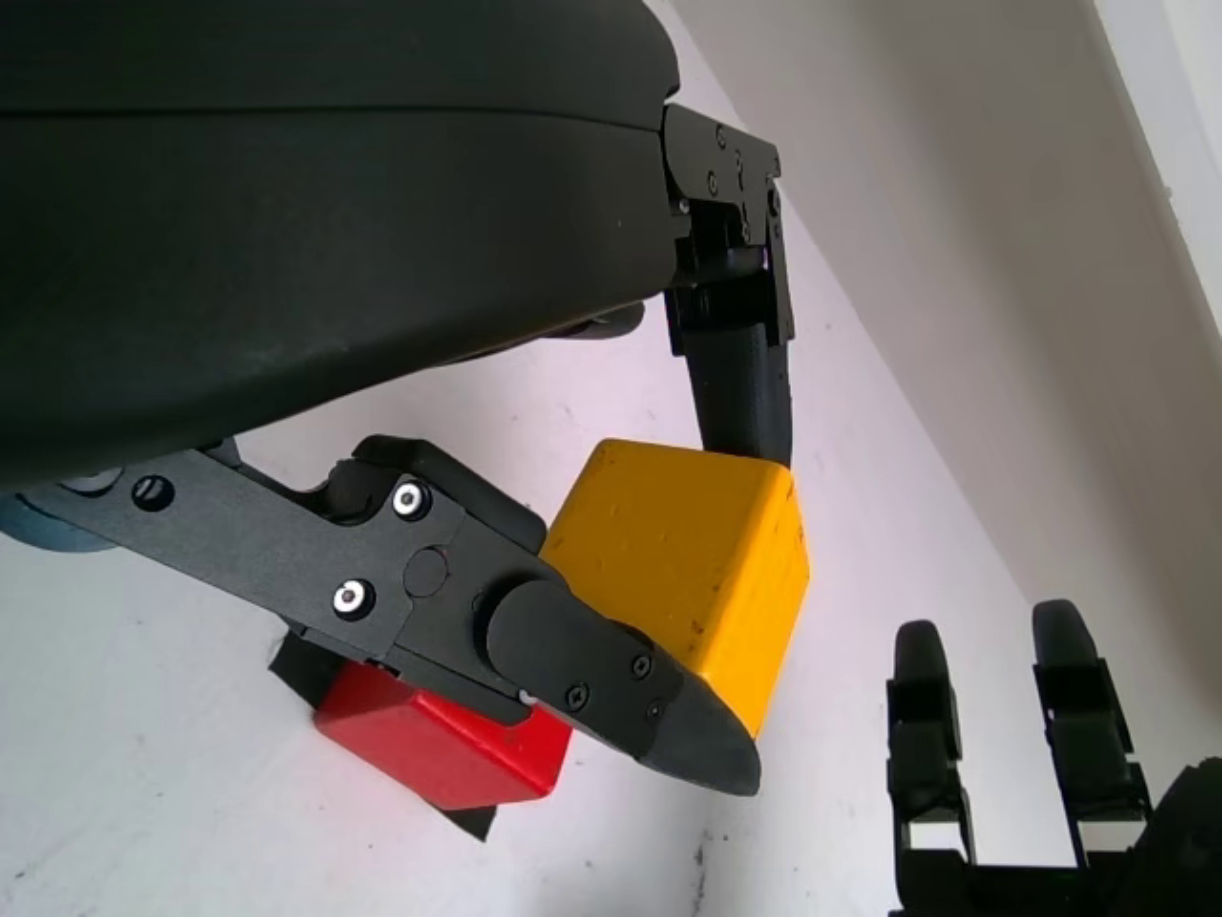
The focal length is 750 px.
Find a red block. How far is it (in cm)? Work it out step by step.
Location: (440, 740)
Edge pixels: (313, 719), (558, 781)
Size in pixels = √((558 − 313)² + (781 − 719)²) = 253 px
Real size ≈ 6.4 cm
Distance = focal length × real size ÷ size in pixels = 750 × 6.4 ÷ 253 = 19.0 cm
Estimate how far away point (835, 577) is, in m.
0.443
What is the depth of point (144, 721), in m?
0.163
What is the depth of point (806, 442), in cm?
45.5
